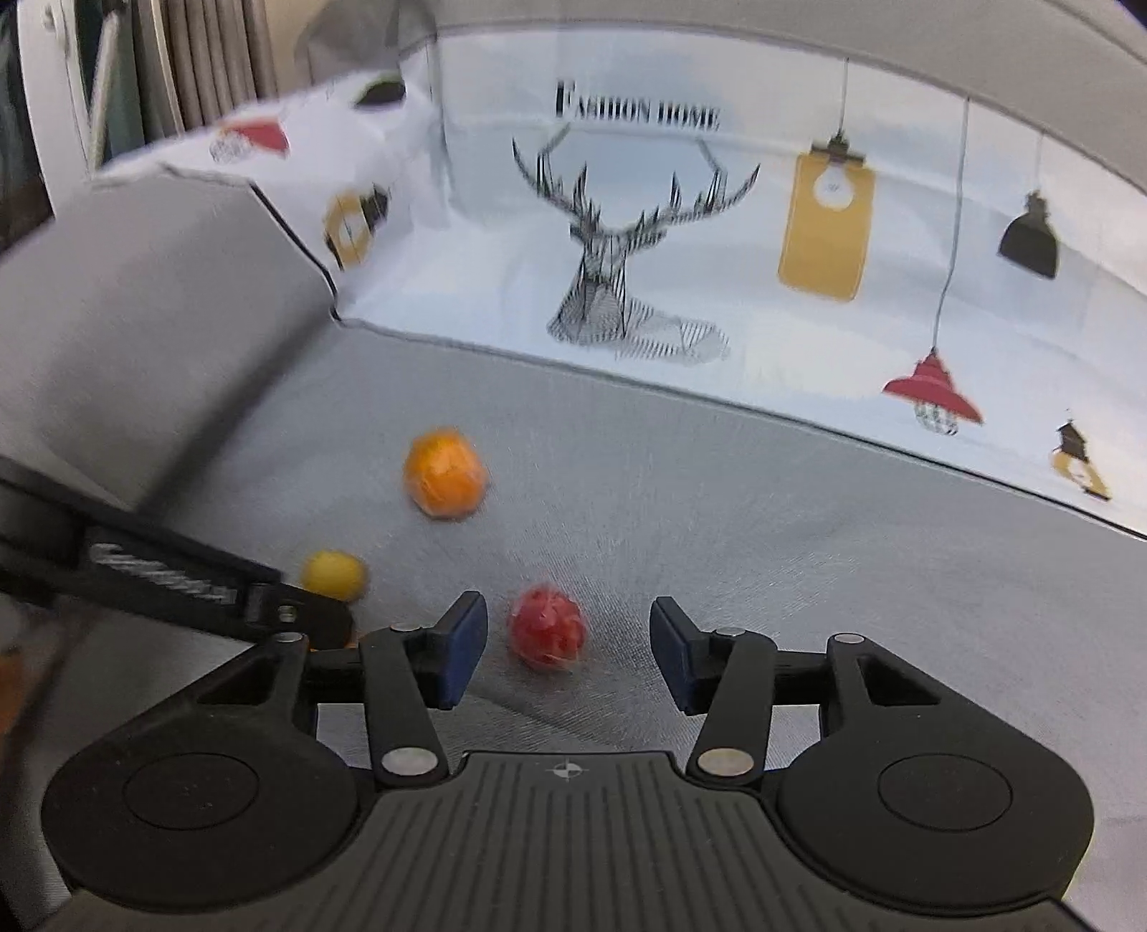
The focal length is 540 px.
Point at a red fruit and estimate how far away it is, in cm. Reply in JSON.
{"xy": [547, 629], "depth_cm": 19.4}
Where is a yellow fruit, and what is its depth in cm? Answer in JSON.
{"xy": [332, 574], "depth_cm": 21.2}
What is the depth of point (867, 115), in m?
0.277
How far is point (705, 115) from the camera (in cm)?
32.4
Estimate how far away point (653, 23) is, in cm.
29.1
